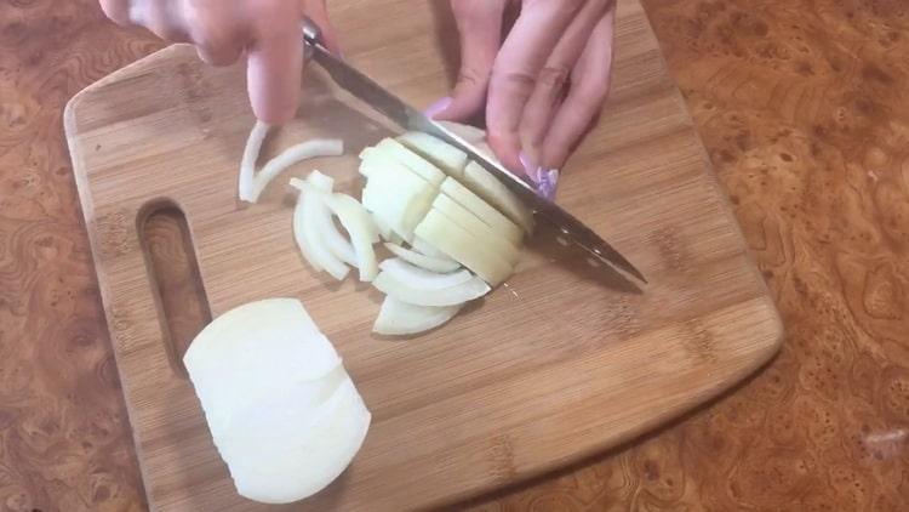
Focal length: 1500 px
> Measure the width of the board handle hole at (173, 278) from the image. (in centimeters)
2.1 centimeters
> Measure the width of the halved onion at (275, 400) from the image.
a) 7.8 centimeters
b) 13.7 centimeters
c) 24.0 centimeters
a) 7.8 centimeters
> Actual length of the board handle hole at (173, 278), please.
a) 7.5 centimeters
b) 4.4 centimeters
a) 7.5 centimeters
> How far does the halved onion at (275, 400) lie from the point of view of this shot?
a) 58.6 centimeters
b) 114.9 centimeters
a) 58.6 centimeters
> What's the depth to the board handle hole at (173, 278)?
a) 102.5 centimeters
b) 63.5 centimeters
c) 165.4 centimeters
b) 63.5 centimeters
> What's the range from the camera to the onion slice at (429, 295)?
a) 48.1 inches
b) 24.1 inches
b) 24.1 inches
